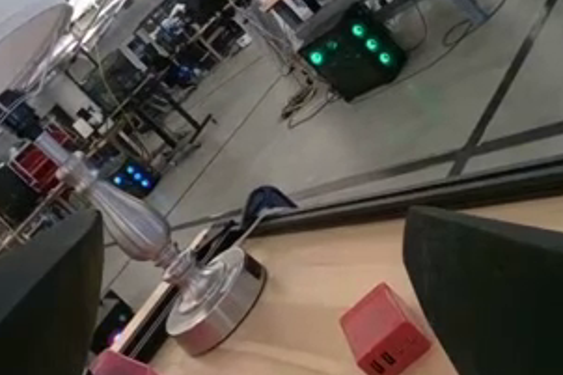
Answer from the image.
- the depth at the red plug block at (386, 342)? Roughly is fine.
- The red plug block at (386, 342) sits about 39 centimetres away.
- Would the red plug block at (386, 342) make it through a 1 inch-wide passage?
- Nope
